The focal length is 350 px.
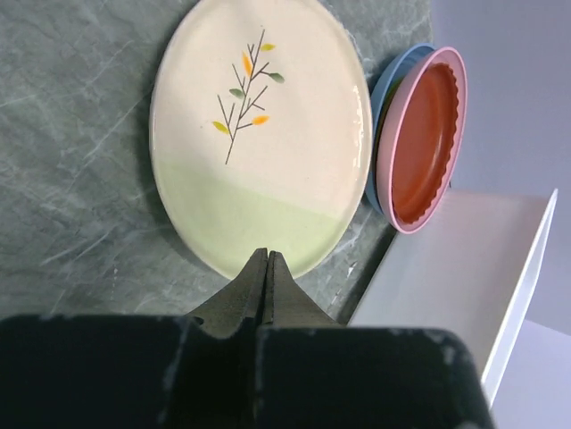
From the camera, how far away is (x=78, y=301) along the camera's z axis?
0.639 ft

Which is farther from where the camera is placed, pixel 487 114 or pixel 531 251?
pixel 487 114

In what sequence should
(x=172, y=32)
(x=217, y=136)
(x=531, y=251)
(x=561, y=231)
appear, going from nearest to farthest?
1. (x=172, y=32)
2. (x=217, y=136)
3. (x=531, y=251)
4. (x=561, y=231)

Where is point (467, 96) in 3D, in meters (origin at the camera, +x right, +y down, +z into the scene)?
(0.262, -0.170, 0.493)

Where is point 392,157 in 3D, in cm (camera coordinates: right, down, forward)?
(9.8, -5.4, 31.7)

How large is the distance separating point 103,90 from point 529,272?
2.108 ft

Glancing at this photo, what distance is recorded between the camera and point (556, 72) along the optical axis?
0.402 m

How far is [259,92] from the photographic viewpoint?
0.244 meters

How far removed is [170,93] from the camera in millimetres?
195

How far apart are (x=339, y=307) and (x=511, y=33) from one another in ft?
1.236

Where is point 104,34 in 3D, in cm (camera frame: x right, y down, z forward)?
(-8.9, -9.0, 17.1)

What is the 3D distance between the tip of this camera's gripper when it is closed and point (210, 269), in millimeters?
125

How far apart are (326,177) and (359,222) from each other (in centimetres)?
12.2

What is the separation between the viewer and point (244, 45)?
0.225 meters

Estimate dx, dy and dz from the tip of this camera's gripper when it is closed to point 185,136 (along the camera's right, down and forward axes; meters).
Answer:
(-0.053, -0.066, 0.060)

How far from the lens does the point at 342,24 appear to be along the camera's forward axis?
302mm

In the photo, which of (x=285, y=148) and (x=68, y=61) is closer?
(x=68, y=61)

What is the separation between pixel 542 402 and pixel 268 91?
0.940 meters

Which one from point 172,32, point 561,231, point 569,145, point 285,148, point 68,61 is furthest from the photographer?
point 561,231

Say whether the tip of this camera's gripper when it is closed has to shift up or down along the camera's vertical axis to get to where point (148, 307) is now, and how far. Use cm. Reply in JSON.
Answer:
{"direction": "down", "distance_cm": 4.3}

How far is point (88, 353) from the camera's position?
0.105ft

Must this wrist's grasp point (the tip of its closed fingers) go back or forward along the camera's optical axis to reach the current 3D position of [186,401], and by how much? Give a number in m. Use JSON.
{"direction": "back", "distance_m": 0.110}

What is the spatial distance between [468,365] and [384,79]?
1.150ft

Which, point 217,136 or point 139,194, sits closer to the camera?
point 139,194

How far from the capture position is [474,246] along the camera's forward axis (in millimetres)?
397

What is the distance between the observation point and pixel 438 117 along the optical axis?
427 mm

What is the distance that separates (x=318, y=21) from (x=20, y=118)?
210 mm
